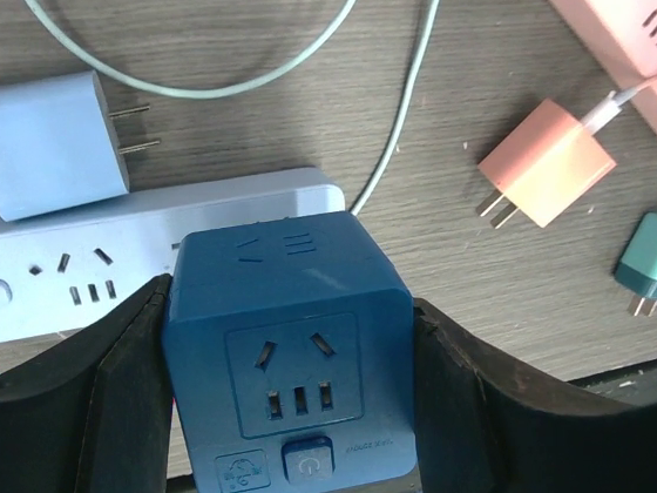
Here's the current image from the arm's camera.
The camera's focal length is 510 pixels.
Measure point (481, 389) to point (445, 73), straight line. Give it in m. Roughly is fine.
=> 0.17m
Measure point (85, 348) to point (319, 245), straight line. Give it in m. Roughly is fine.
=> 0.07m
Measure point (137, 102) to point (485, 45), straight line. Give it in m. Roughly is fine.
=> 0.15m
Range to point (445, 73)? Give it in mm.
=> 220mm
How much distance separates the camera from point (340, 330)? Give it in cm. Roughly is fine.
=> 12cm
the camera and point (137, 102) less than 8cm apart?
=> no
